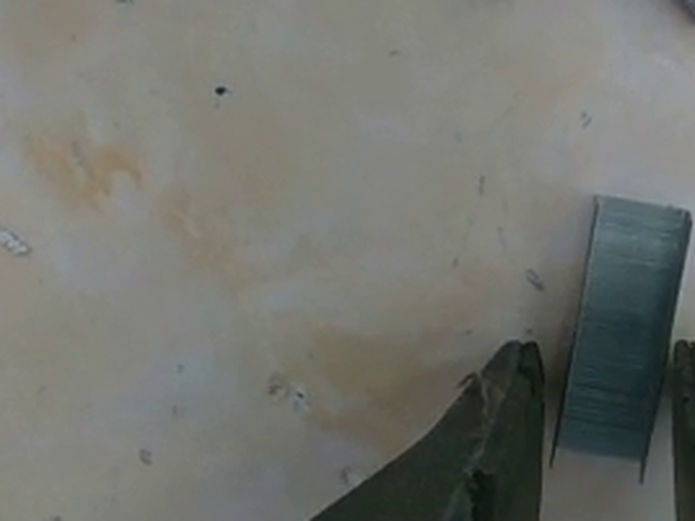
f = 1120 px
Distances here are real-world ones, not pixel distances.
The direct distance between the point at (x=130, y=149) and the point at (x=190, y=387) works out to 3 centimeters.
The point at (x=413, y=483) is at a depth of 10 centimeters.
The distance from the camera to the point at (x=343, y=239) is 15 centimeters.
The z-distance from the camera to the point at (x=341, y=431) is 16 centimeters.
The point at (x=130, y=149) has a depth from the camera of 16 centimeters.
